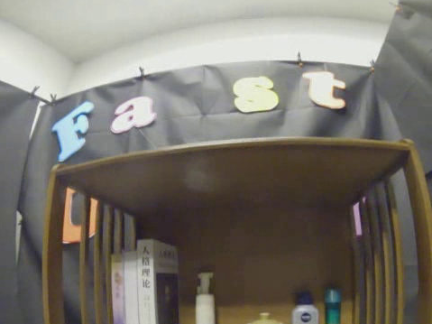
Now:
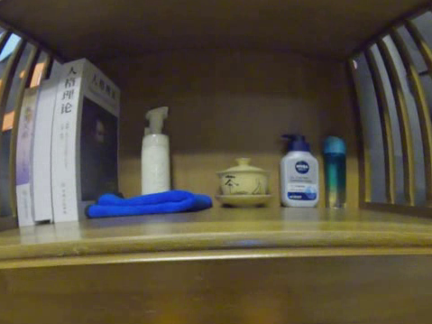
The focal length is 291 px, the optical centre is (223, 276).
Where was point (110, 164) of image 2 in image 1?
[174, 312]
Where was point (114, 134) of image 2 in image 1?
[176, 289]
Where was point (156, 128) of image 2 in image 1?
[205, 288]
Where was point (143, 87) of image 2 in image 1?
[193, 246]
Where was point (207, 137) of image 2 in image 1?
[241, 283]
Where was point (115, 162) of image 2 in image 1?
[177, 308]
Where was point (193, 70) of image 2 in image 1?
[230, 233]
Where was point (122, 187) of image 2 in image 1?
out of view
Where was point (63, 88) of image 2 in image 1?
[141, 265]
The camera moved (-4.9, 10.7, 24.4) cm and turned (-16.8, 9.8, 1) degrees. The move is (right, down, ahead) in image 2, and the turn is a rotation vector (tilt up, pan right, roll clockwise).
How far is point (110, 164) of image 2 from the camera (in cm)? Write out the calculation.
Match in image 1: (174, 312)
Lens distortion: too large to triangulate
Depth ≈ 40.8 cm
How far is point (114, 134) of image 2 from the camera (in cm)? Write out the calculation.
Match in image 1: (176, 289)
Lens distortion: too large to triangulate
Depth ≈ 40.4 cm
